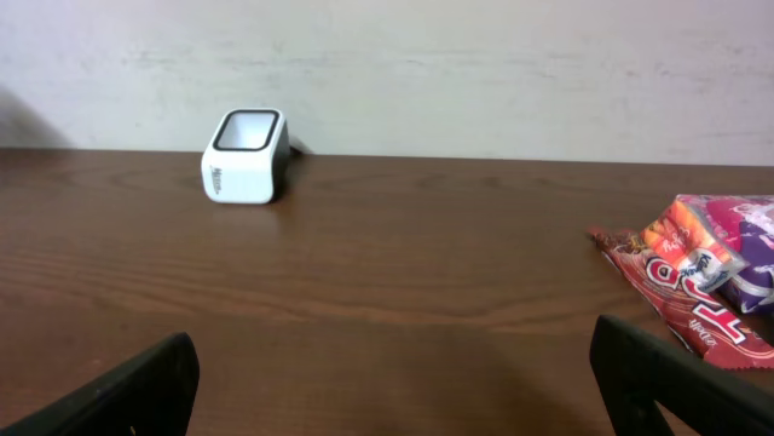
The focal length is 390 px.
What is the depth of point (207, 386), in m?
0.27
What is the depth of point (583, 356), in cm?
9.3
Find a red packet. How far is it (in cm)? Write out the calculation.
Location: (705, 325)
Endpoints: (664, 320), (694, 285)
Apparent size = √((694 − 664)² + (320 − 285)²) = 46 px
Physical size ≈ 3.7 cm
Distance = focal length × physical size / apparent size = 390 × 3.7 / 46 = 31.4 cm
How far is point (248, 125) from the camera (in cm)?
49.9
